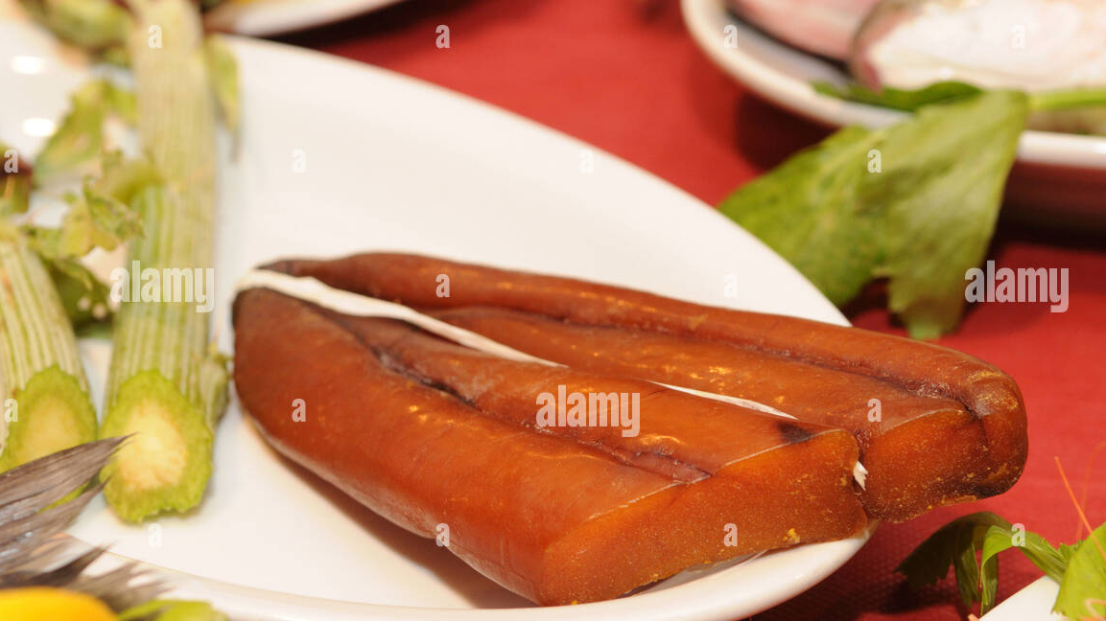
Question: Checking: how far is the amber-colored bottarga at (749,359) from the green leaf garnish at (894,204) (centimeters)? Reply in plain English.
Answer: Straight-line distance, the amber-colored bottarga at (749,359) to the green leaf garnish at (894,204): 10.8 centimeters.

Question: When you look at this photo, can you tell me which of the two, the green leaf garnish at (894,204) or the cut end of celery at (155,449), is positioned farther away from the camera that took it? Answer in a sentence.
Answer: Ranking the green leaf garnish at (894,204) and the cut end of celery at (155,449) by depth, the farther comes out as the green leaf garnish.

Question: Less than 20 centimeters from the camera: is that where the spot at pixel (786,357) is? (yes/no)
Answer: no

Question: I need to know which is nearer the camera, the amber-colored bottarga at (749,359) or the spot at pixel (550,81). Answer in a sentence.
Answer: The nearer to the camera, of the amber-colored bottarga at (749,359) and the spot at pixel (550,81), is the amber-colored bottarga at (749,359).

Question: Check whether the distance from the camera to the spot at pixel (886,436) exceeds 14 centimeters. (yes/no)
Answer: yes

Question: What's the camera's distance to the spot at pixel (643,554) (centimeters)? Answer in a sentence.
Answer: From the lens, the spot at pixel (643,554) is about 33.5 centimeters away.

